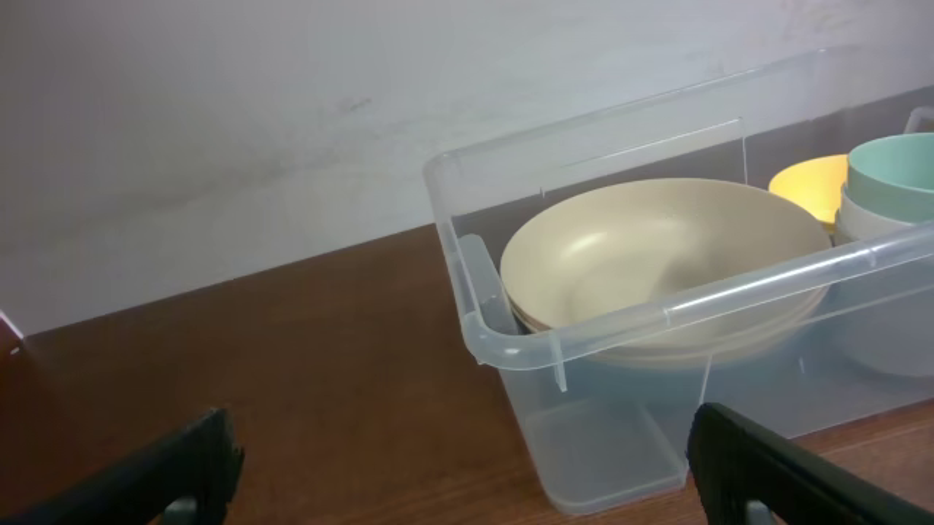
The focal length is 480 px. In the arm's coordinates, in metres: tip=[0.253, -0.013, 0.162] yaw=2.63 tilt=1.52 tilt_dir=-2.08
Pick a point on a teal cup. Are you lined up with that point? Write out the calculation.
Teal cup: at (890, 152)
Spot straight below the gripper: below the image
Error right in the image: about 0.226 m
Error up in the image: about 0.185 m
Image right, in the arm's axes = (cos(yaw), sin(yaw)) = (cos(2.63), sin(2.63)) = (-0.872, 0.490)
Image up, in the arm's axes = (-sin(yaw), cos(yaw)) = (-0.490, -0.872)
Move = error right * image right + error up * image up = 0.226 * (-0.872, 0.490) + 0.185 * (-0.490, -0.872) = (-0.288, -0.051) m
Target = tip + move = (0.253, -0.013) + (-0.288, -0.051) = (-0.035, -0.064) m
Length of the move = sqrt((-0.288)^2 + (-0.051)^2) = 0.292 m
Lined up (within 0.02 m)? 0.292 >= 0.02, so no
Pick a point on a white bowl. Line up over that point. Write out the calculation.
White bowl: at (864, 225)
Spot straight below the gripper: below the image
Error right in the image: about 0.192 m
Error up in the image: about 0.152 m
Image right, in the arm's axes = (cos(yaw), sin(yaw)) = (cos(2.63), sin(2.63)) = (-0.872, 0.490)
Image up, in the arm's axes = (-sin(yaw), cos(yaw)) = (-0.490, -0.872)
Move = error right * image right + error up * image up = 0.192 * (-0.872, 0.490) + 0.152 * (-0.490, -0.872) = (-0.242, -0.038) m
Target = tip + move = (0.253, -0.013) + (-0.242, -0.038) = (0.011, -0.051) m
Length of the move = sqrt((-0.242)^2 + (-0.038)^2) = 0.245 m
Already lined up (within 0.02 m)? 0.245 >= 0.02, so no
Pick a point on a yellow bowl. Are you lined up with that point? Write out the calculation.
Yellow bowl: at (809, 183)
Spot straight below the gripper: below the image
Error right in the image: about 0.252 m
Error up in the image: about 0.287 m
Image right, in the arm's axes = (cos(yaw), sin(yaw)) = (cos(2.63), sin(2.63)) = (-0.872, 0.490)
Image up, in the arm's axes = (-sin(yaw), cos(yaw)) = (-0.490, -0.872)
Move = error right * image right + error up * image up = 0.252 * (-0.872, 0.490) + 0.287 * (-0.490, -0.872) = (-0.360, -0.127) m
Target = tip + move = (0.253, -0.013) + (-0.360, -0.127) = (-0.107, -0.140) m
Length of the move = sqrt((-0.360)^2 + (-0.127)^2) = 0.382 m
Lined up (within 0.02 m)? 0.382 >= 0.02, so no
